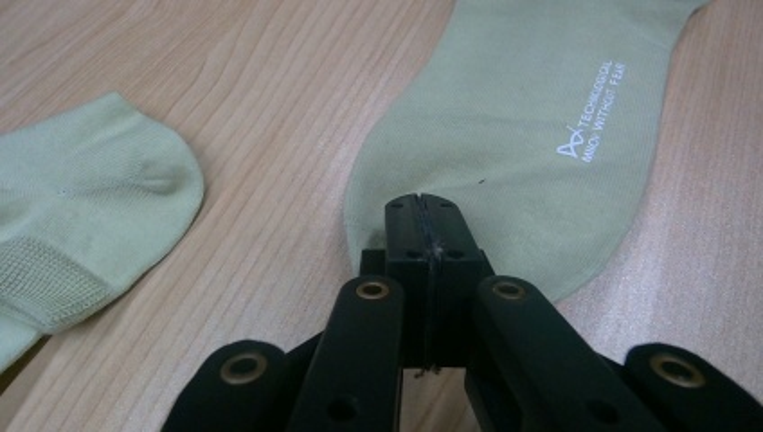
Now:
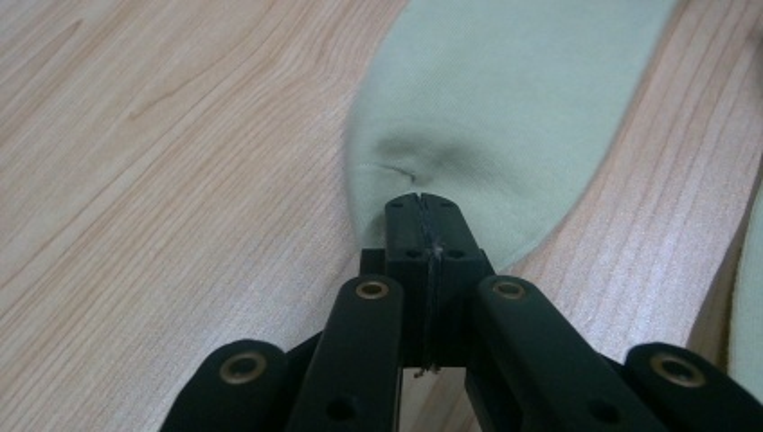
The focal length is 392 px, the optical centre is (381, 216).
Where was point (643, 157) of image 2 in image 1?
[374, 30]
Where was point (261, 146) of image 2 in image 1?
[106, 66]
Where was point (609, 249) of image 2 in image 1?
[339, 88]
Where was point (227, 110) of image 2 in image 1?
[85, 48]
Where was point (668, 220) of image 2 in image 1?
[384, 64]
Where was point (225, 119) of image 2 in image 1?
[83, 54]
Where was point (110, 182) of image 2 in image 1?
out of view
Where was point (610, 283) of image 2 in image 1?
[336, 109]
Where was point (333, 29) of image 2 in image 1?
out of view
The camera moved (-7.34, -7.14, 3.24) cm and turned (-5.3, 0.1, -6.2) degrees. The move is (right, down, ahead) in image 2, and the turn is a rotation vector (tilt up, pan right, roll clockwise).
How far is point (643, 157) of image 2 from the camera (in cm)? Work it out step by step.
Match in image 1: (374, 30)
Lens distortion: small
Without the rotation = (374, 30) rotated by (5.3, -0.1, 6.2) degrees = (396, -16)
Parallax in x = 396 − 643 = -247 px
Pixels from centre = 396 − 381 = 15 px
Depth = (focal length × move right − pixels from centre × move ahead) / parallax = (392 × (-7.34) − 15 × 3.24) / (-247) = (-2877.28 − 48.6) / (-247) = -2925.88 / (-247) = 11.8 cm
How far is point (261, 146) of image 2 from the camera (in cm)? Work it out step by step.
Match in image 1: (106, 66)
Lens distortion: small
Without the rotation = (106, 66) rotated by (5.3, -0.1, 6.2) degrees = (113, -8)
Parallax in y = -8 − 146 = -154 px
Pixels from centre = -8 − 216 = -224 px
Depth = (focal length × move down − pixels from centre × move ahead) / parallax = (392 × (-7.14) − (-224) × 3.24) / (-154) = (-2798.88 − (-725.76)) / (-154) = -2073.12 / (-154) = 13.5 cm
